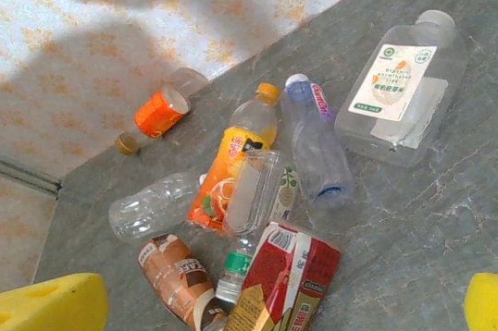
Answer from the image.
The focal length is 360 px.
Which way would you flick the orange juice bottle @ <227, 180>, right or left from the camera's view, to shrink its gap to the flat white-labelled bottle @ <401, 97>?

Right

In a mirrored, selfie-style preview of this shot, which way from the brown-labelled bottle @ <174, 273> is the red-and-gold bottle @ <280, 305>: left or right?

Left

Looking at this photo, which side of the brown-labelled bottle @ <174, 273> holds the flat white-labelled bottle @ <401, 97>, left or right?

Right

